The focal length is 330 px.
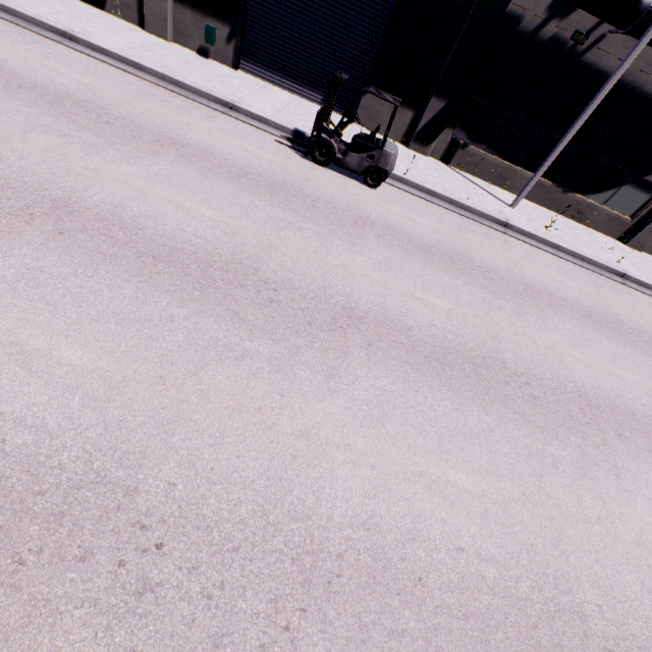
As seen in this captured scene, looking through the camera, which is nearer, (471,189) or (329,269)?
(329,269)

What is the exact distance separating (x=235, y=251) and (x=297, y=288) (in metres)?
1.34

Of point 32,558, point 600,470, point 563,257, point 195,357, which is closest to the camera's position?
point 32,558

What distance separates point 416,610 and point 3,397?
179 inches

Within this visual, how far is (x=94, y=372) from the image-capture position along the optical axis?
3658 mm

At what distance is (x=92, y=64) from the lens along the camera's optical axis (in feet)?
30.7

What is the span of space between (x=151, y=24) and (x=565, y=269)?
685 inches

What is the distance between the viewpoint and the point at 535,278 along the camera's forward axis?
9602mm

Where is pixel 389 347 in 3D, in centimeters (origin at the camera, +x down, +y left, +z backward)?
(37, -108, -553)

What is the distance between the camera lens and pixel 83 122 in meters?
7.09

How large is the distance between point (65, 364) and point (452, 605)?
4821 millimetres

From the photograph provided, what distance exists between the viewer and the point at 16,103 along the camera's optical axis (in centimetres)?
675

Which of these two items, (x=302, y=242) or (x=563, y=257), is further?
(x=563, y=257)

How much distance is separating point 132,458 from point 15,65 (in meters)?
10.4

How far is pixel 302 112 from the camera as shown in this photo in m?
12.1

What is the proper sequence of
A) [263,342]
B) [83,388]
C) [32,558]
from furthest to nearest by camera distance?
[263,342] > [83,388] > [32,558]

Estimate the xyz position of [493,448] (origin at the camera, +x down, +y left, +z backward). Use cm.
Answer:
(181, -248, -482)

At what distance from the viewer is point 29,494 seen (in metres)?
2.80

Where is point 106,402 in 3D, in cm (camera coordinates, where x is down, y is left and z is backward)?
(82, 235, -349)

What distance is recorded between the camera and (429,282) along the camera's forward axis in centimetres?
742

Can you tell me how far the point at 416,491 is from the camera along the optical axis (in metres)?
3.97

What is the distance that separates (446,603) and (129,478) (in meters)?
3.37

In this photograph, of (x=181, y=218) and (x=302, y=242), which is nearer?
(x=181, y=218)
